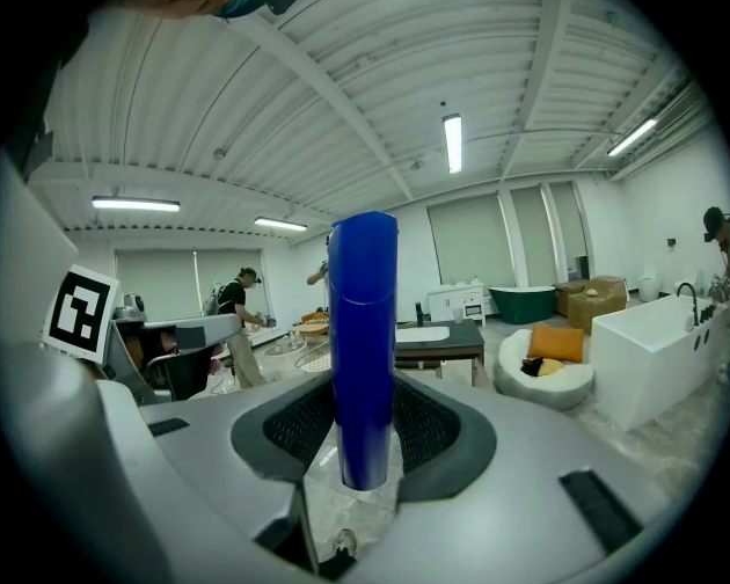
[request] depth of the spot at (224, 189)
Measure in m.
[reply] 1.735 m
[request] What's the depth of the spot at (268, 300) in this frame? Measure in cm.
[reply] 432.9 cm
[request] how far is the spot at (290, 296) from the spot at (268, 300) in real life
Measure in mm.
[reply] 647 mm
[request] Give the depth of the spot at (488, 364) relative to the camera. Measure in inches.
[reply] 64.2 in
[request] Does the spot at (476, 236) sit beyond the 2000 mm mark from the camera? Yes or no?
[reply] yes
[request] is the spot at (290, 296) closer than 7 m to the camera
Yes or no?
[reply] yes
